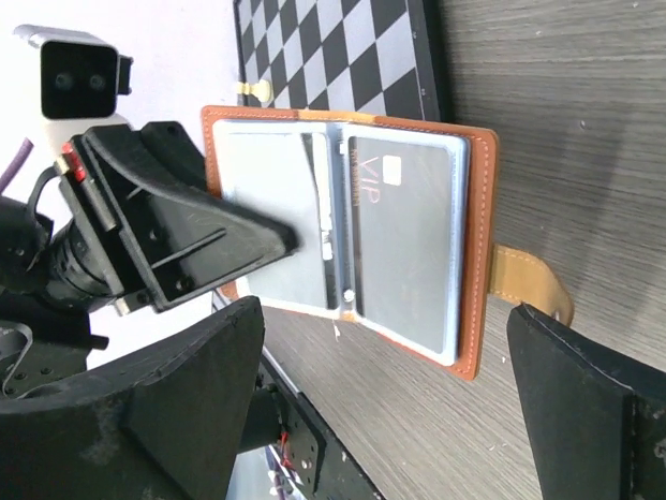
Q: In the image, is the strap at pixel (522, 278) down or up with respect to the black-and-white chessboard at pixel (349, 54)?
A: down
Q: If a person nudged the strap at pixel (522, 278) into line with the gripper, toward which side of the image would they nudge it?
A: left
Q: Compared with the strap at pixel (522, 278), which side is the black-and-white chessboard at pixel (349, 54) on in the image, left or right?
A: left
Q: Is the strap at pixel (522, 278) supposed to come closer to the camera or go farther from the camera to get to the black-and-white chessboard at pixel (349, 54)?
A: farther
